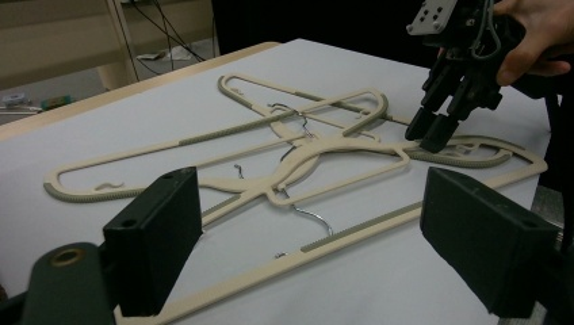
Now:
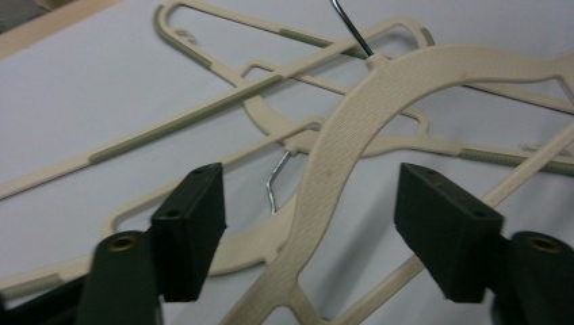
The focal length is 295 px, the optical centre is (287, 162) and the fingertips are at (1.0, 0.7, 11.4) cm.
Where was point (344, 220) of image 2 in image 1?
[315, 177]
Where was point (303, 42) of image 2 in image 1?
[308, 99]
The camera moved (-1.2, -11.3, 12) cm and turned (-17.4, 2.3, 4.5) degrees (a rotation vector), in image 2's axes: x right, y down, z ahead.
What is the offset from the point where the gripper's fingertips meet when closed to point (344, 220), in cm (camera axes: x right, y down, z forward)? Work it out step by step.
Same point in image 1: (315, 177)
Lens distortion: small
Corrected for the turn = (315, 177) rotated by (17.4, -2.3, -4.5) degrees = (301, 84)
Shift in y = 84 - 220 = -136 px
Pixels from centre = 84 - 162 = -78 px
Depth = (focal length * move down - pixels from centre * move ahead) / shift = (295 * (-11.3) - (-78) * 12) / (-136) = (-3333.5 - (-936)) / (-136) = -2397.5 / (-136) = 17.6 cm
Right of the camera = (x - centre x) * depth / focal length = (344 - 287) * 17.6 / 295 = 3.4 cm
Down from the camera = (y - centre y) * depth / focal length = (220 - 162) * 17.6 / 295 = 3.5 cm
From the fingertips = (right, down, depth) - fingertips = (3.4, 3.5, 17.6) - (1.0, 0.7, 11.4) = (2.4, 2.8, 6.2) cm
Between the fingers? no
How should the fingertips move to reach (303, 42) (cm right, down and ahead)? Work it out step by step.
Same point in image 1: (308, 99)
Lens distortion: small
Corrected for the turn = (308, 99) rotated by (17.4, -2.3, -4.5) degrees = (288, -6)
Shift in y = -6 - 42 = -48 px
Pixels from centre = -6 - 162 = -168 px
Depth = (focal length * move down - pixels from centre * move ahead) / shift = (295 * (-11.3) - (-168) * 12) / (-48) = (-3333.5 - (-2016)) / (-48) = -1317.5 / (-48) = 27.4 cm
Right of the camera: about 1.6 cm
Down from the camera: about -11.2 cm
From the fingertips = (right, down, depth) - fingertips = (1.6, -11.2, 27.4) - (1.0, 0.7, 11.4) = (0.6, -11.9, 16.0) cm
Between the fingers? no
